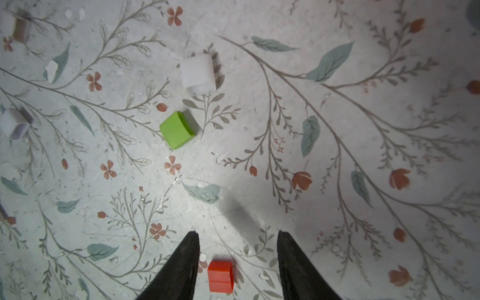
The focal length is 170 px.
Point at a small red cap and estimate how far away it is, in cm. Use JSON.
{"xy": [220, 276], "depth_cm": 11.5}
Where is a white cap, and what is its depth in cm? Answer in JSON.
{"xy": [199, 74], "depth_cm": 10.5}
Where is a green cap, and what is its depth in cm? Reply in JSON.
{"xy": [177, 130], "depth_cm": 11.0}
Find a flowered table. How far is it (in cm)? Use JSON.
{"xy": [337, 117], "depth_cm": 9.9}
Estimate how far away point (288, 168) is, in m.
0.107
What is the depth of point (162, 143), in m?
0.121
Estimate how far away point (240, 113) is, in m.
0.109
